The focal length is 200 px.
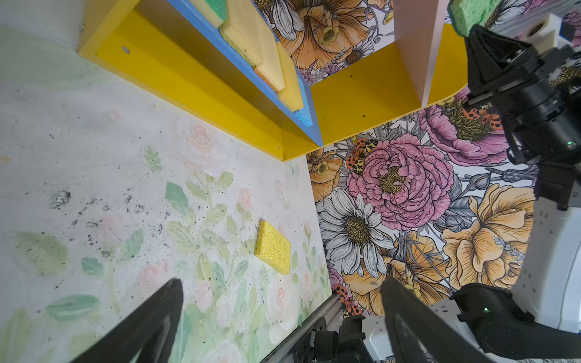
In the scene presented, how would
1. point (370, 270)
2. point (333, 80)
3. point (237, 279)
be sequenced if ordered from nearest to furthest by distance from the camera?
point (237, 279) → point (333, 80) → point (370, 270)

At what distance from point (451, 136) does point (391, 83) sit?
0.381 m

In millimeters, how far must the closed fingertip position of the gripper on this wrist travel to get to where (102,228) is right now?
230

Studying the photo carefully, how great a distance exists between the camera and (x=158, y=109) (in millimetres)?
318

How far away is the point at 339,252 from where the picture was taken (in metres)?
0.836

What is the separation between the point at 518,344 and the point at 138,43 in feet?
2.373

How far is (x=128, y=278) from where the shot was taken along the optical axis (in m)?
0.228

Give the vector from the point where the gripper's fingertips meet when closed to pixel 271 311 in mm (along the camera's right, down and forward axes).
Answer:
(-24, 213, 327)

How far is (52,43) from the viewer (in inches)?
8.82

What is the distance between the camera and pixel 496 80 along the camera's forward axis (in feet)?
0.941

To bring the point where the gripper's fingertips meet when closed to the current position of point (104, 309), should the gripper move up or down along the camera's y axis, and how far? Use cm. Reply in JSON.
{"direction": "down", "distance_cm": 7.5}

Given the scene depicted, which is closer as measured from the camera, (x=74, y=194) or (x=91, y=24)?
(x=74, y=194)

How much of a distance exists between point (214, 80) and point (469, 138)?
83.4 cm

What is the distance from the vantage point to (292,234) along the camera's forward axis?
0.593m

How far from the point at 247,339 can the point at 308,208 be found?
466 millimetres

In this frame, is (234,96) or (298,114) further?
(234,96)

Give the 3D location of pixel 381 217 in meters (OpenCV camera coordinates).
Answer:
(0.378, 0.153, 0.786)

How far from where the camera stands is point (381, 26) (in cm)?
63.7

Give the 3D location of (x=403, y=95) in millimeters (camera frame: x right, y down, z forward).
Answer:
(305, -187, 517)

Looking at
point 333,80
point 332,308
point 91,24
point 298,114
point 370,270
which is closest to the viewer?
point 91,24

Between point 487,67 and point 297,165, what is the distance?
548 mm

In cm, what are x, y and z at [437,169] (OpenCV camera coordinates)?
(55.1, -1.6, 72.7)

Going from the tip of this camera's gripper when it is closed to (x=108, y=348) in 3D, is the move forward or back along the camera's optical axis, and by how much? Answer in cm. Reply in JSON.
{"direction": "back", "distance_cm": 3.6}

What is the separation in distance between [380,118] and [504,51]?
252mm

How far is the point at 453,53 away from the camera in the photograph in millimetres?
471

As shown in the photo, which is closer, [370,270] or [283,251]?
[283,251]

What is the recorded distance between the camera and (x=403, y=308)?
80mm
